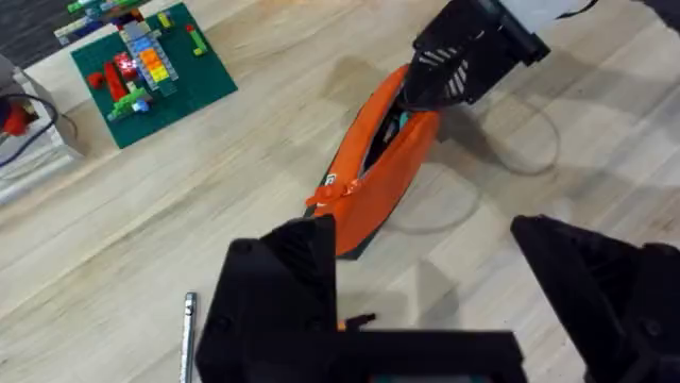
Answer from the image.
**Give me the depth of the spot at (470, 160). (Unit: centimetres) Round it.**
The camera is 48 centimetres from the spot at (470, 160).

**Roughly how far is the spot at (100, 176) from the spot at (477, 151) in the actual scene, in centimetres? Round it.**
I'd say 46 centimetres.

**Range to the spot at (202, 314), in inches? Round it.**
Depth: 16 inches.

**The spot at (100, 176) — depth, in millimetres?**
The camera is 459 millimetres from the spot at (100, 176).

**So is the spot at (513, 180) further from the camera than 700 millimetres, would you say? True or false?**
False

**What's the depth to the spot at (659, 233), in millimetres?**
Its depth is about 459 millimetres.

